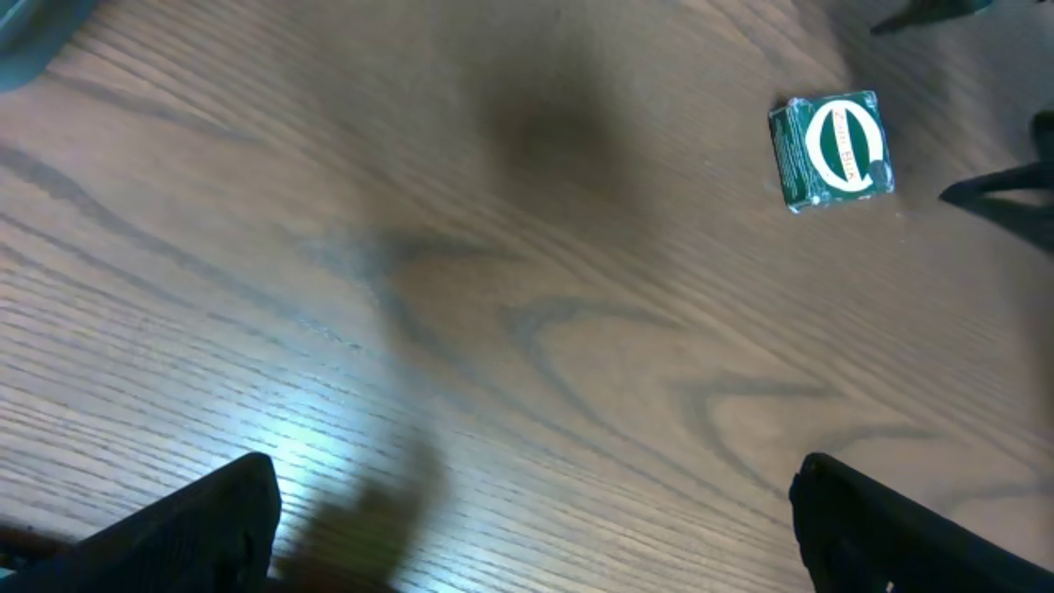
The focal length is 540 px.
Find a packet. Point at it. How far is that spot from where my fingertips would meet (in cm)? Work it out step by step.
Where the fingertips would meet: at (524, 487), depth ≈ 9.5 cm
Packet: at (832, 152), depth ≈ 31.7 cm
Forward = object depth − fingertip depth = 31.7 − 9.5 = 22.2 cm
Right of the fingertips ≈ 18.1 cm
Down from the fingertips ≈ -12.1 cm
Straight-line distance = √(forward² + right² + down²) = √(22.2² + 18.1² + (-12.1)²) = 31.1 cm
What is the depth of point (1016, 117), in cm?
39.1
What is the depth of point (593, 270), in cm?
29.9
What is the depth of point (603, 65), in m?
0.31
